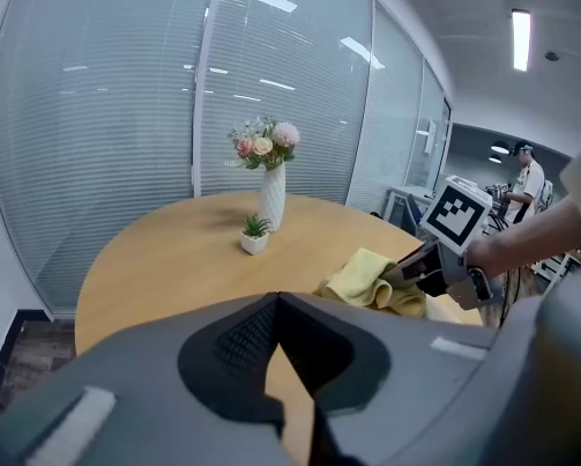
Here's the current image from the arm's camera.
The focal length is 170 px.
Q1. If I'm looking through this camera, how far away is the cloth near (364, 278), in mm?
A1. 265 mm

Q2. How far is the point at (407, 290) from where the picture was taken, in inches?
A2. 9.8 in

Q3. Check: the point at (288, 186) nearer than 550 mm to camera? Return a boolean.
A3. false

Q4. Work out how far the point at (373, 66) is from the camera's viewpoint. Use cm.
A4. 88.4 cm

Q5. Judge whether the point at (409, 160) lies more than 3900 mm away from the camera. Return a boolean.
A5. false

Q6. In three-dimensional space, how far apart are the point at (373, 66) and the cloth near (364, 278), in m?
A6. 1.511 m

